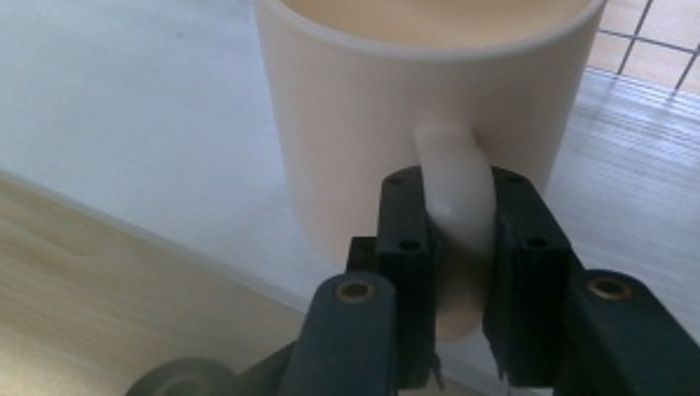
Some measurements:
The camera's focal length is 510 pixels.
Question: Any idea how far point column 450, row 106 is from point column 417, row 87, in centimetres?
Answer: 0.8 centimeters

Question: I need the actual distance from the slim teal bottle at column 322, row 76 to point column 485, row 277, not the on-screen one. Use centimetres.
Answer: I'd need a view that shows the slim teal bottle, and this one doesn't.

